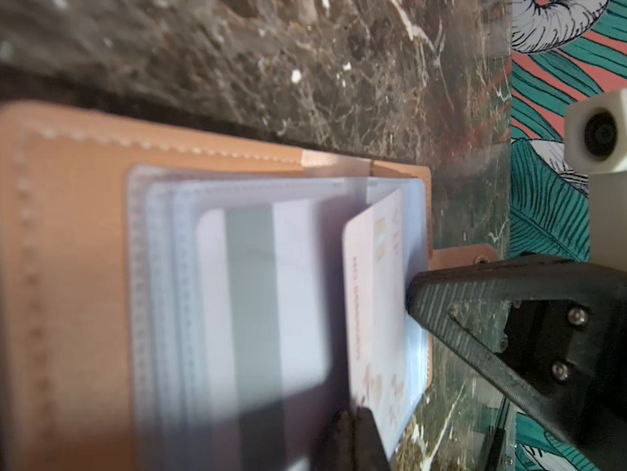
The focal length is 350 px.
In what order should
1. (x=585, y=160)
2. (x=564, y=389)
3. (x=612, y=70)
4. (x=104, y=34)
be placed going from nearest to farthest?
(x=104, y=34), (x=564, y=389), (x=585, y=160), (x=612, y=70)

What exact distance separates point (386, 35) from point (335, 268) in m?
0.099

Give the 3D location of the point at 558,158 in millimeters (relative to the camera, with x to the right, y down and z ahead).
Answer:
(409, -120, 539)

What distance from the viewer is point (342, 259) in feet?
0.314

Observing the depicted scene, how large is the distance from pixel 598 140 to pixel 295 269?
150mm

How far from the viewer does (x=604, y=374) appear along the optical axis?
124mm

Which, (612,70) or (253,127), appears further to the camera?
(612,70)

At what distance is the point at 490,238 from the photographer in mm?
363

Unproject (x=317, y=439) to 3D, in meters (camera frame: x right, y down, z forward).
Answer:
(0.002, 0.047, 0.089)

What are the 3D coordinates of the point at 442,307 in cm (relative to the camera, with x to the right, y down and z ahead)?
(5.2, 2.7, 13.7)

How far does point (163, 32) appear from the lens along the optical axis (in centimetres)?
6.5

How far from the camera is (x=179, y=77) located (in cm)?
6.8

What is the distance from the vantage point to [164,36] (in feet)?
0.213

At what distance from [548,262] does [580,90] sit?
54.8 centimetres

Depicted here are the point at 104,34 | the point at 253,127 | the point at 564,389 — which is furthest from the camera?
the point at 564,389

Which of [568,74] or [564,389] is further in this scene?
[568,74]

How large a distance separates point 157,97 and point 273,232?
31 millimetres

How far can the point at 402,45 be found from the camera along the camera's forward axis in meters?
0.153

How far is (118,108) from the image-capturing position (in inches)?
2.34

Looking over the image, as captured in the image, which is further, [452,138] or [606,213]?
[452,138]

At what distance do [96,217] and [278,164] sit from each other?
4.0cm

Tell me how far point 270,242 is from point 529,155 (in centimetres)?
63.7

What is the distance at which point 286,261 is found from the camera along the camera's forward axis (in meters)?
0.077
